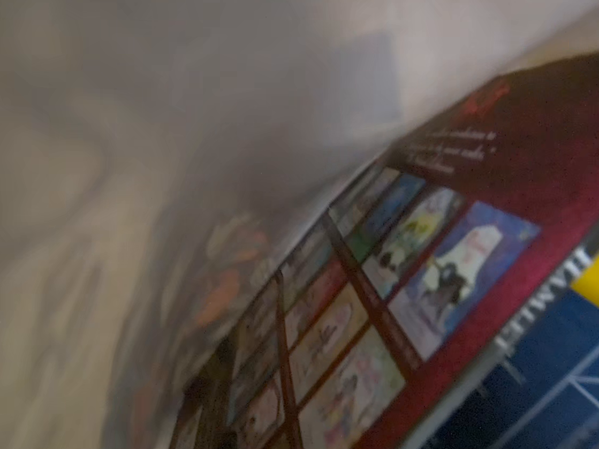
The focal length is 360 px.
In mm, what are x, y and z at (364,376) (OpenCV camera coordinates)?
(15, 33, 80)

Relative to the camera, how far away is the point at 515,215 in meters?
0.071

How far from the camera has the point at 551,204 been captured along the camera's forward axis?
0.066 metres

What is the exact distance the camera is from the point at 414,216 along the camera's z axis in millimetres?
107

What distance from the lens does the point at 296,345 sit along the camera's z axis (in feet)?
0.380

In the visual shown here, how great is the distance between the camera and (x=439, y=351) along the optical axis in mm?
67

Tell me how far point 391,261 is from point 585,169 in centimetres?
4.9

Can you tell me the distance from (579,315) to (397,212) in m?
0.061

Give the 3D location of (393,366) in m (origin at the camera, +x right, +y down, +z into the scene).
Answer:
(0.020, 0.028, 0.075)

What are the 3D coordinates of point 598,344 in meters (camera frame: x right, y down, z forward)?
(0.083, 0.031, 0.097)

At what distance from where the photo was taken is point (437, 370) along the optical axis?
0.064m

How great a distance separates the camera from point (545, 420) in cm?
9.5

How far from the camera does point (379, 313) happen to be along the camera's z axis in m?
0.091

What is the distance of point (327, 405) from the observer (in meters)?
0.084

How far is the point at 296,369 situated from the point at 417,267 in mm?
46
